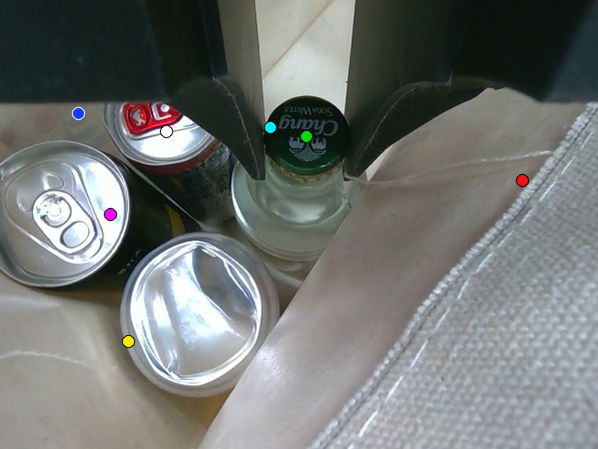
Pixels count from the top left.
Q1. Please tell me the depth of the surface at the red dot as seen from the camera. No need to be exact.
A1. 64 millimetres

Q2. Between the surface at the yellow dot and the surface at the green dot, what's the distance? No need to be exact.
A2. 90 millimetres

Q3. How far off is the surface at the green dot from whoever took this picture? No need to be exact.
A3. 123 millimetres

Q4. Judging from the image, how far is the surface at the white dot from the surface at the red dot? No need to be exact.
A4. 135 millimetres

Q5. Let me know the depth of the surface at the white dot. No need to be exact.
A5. 159 millimetres

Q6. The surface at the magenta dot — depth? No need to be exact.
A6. 139 millimetres

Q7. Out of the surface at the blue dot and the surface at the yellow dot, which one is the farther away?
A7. the surface at the blue dot

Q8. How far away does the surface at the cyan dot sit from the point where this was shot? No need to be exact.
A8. 125 millimetres

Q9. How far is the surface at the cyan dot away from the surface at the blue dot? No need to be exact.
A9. 107 millimetres

